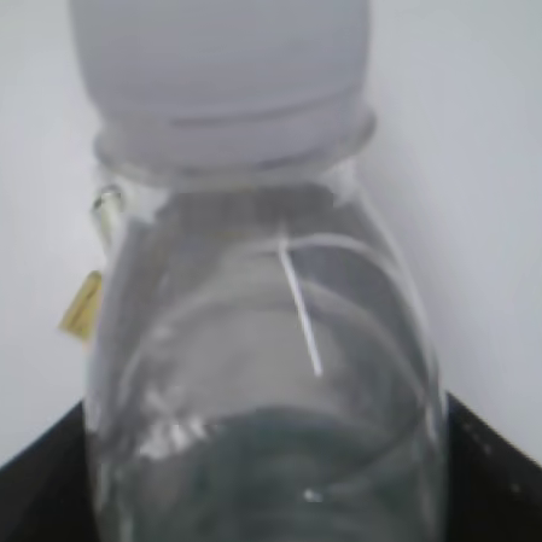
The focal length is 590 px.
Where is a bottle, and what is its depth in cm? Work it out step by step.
Location: (227, 156)
Opposite edges: (104, 294), (410, 284)
Span in the image = √((410 − 104)² + (294 − 284)²) = 306 px
Physical span ≈ 15.5 cm
Distance = focal length × physical span ÷ span in the image = 590 × 15.5 ÷ 306 = 29.9 cm
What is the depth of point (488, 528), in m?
0.083
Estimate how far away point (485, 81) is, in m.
0.292
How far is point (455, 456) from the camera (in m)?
0.094
